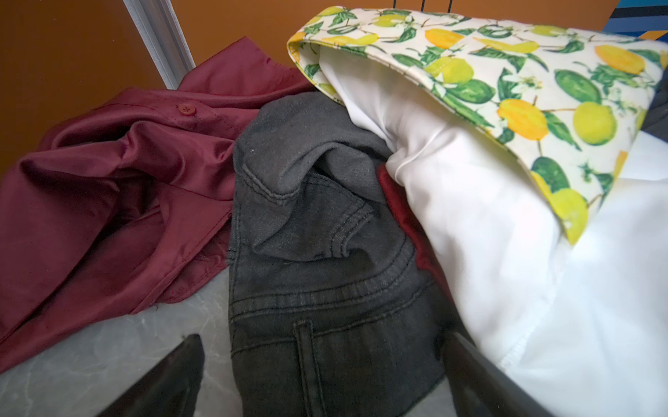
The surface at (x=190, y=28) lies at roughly 38cm from the camera.
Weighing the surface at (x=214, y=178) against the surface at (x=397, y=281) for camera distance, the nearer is the surface at (x=397, y=281).
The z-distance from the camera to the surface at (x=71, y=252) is 16cm.
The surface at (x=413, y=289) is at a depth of 14cm.
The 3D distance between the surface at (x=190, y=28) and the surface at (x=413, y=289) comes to 47cm.
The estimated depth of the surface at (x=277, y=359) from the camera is 14cm.
